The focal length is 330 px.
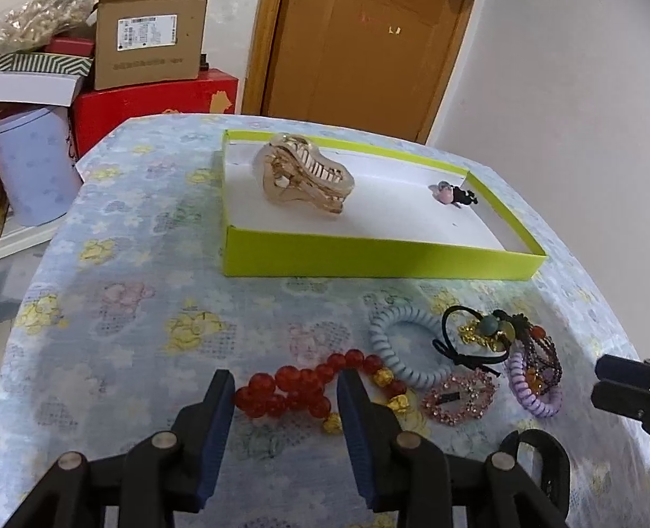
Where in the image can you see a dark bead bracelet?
(535, 377)

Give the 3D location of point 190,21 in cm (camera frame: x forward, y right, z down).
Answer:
(52.8, -27.0, -54.8)

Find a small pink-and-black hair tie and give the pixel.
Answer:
(451, 193)

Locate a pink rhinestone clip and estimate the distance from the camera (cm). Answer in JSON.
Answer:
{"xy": [459, 397], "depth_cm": 15.4}

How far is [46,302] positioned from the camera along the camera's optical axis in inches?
5.05

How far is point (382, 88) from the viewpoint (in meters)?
1.107

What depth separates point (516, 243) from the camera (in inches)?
11.52

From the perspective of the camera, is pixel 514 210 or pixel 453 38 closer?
pixel 514 210

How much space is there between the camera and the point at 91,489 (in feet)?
0.160

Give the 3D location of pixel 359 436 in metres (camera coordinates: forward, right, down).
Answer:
(0.082, 0.011, 0.048)

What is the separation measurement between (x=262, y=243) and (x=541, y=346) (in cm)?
20.3

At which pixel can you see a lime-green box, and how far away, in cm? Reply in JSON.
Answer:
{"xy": [374, 257], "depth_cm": 19.6}

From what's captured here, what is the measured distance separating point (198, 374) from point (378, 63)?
3.954 ft

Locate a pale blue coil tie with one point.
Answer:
(405, 346)

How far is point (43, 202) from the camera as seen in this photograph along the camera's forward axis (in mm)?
482

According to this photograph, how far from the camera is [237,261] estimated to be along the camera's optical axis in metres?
0.173

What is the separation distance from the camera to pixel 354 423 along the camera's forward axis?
8.8 centimetres

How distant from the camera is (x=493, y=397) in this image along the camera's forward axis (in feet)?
0.535

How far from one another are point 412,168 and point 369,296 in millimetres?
200

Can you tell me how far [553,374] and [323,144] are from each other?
27.3cm

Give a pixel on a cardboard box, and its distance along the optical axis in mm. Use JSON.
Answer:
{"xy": [154, 35], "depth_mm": 501}

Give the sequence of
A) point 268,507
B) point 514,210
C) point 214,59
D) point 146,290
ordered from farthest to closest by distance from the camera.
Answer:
1. point 214,59
2. point 514,210
3. point 146,290
4. point 268,507

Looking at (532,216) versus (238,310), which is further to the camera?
(532,216)
